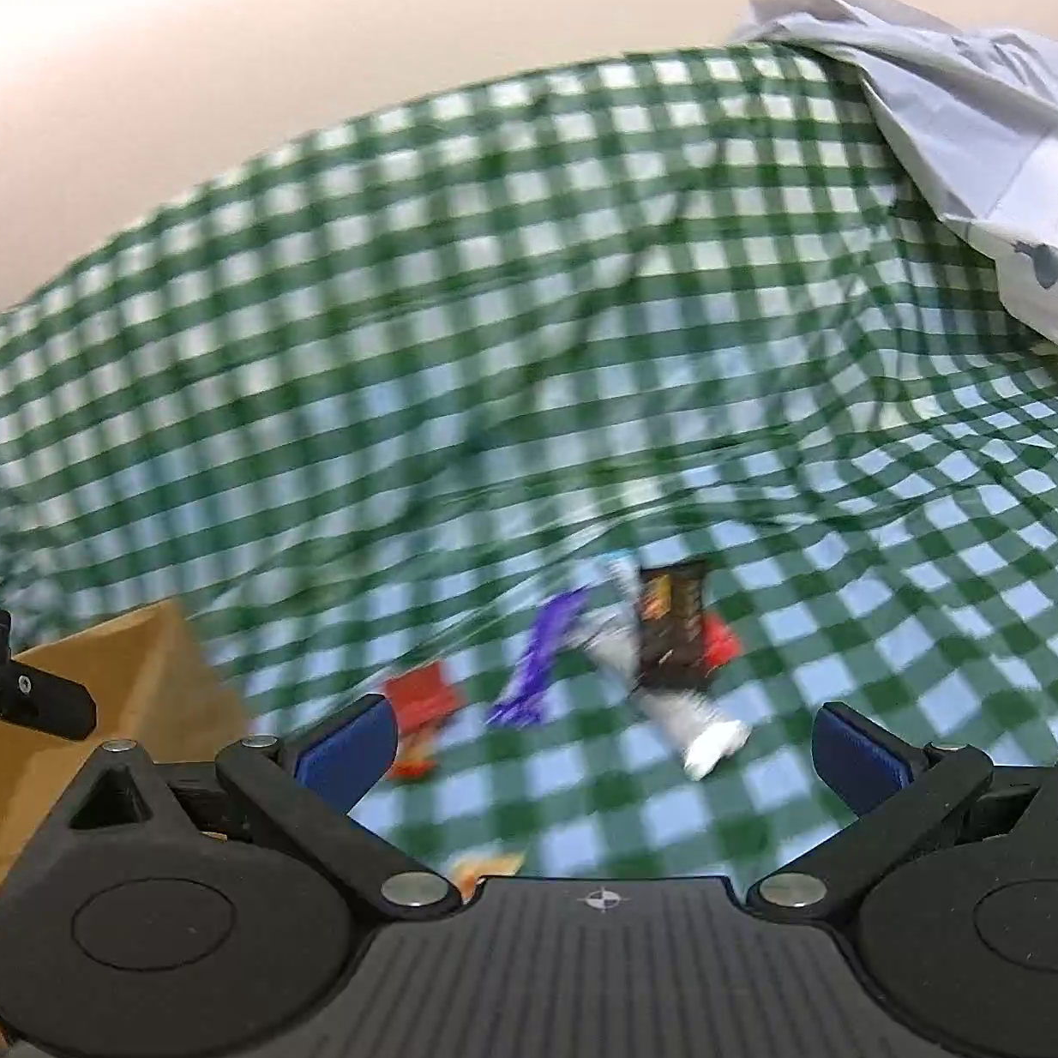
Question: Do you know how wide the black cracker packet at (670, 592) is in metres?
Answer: 0.043

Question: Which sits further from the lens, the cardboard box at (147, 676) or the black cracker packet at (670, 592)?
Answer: black cracker packet

